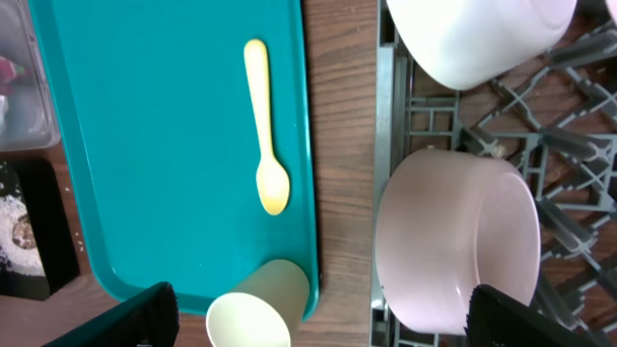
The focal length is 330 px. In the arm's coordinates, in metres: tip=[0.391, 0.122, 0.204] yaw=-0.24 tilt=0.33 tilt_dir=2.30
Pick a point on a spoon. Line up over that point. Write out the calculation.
Spoon: pixel (274, 187)
Where the gripper would land: (371, 198)
Error right in the image: about -0.103 m
Error up in the image: about -0.024 m (measured parallel to the ground, though from here the point appears above the landing spot)
Image right, in the arm's axes = (cos(yaw), sin(yaw)) = (cos(-0.24), sin(-0.24)) = (0.971, -0.238)
Image up, in the arm's axes = (-sin(yaw), cos(yaw)) = (0.238, 0.971)
Move = error right * image right + error up * image up = -0.103 * (0.971, -0.238) + (-0.024) * (0.238, 0.971) = (-0.106, 0.001) m
New position = tip + move = (0.391, 0.122) + (-0.106, 0.001) = (0.285, 0.123) m
Length of the move = sqrt((-0.106)^2 + 0.001^2) = 0.106 m
Lined up already (within 0.02 m)? 0.106 >= 0.02, so no
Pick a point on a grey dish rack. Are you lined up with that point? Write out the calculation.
Grey dish rack: pixel (601, 153)
Where the gripper would land: (371, 198)
Error right in the image: about 0.112 m
Error up in the image: about 0.033 m
Image right, in the arm's axes = (cos(yaw), sin(yaw)) = (cos(-0.24), sin(-0.24)) = (0.971, -0.238)
Image up, in the arm's axes = (-sin(yaw), cos(yaw)) = (0.238, 0.971)
Move = error right * image right + error up * image up = 0.112 * (0.971, -0.238) + 0.033 * (0.238, 0.971) = (0.117, 0.005) m
New position = tip + move = (0.391, 0.122) + (0.117, 0.005) = (0.508, 0.127) m
Length of the move = sqrt(0.117^2 + 0.005^2) = 0.117 m
Lined up (within 0.02 m)? 0.117 >= 0.02, so no
